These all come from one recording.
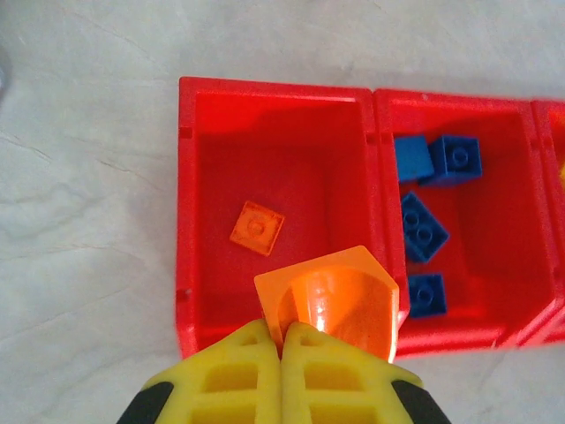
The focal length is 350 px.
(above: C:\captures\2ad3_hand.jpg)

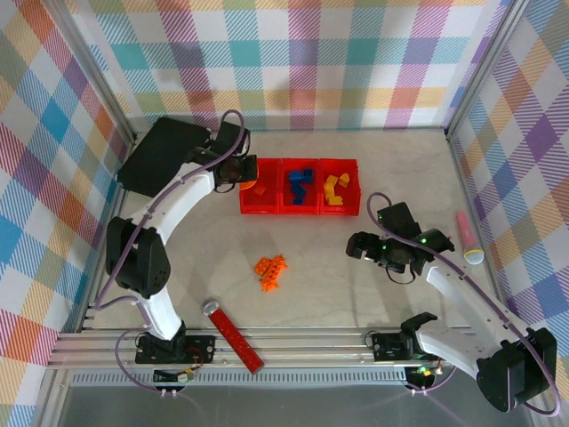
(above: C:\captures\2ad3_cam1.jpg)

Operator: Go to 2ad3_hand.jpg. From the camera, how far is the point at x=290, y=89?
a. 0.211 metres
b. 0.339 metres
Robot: a.
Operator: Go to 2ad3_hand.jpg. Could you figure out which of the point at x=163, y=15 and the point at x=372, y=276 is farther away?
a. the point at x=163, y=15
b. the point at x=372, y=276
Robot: a.
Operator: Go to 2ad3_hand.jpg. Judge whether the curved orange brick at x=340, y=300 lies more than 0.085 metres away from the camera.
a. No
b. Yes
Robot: b.
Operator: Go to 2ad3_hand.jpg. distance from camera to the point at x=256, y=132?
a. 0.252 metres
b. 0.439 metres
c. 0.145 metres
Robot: a.
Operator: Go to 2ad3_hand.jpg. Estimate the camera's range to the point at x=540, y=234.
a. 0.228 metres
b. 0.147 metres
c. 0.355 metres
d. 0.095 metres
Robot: a.
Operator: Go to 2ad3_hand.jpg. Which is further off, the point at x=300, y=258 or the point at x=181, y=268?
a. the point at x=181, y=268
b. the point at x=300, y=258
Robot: b.
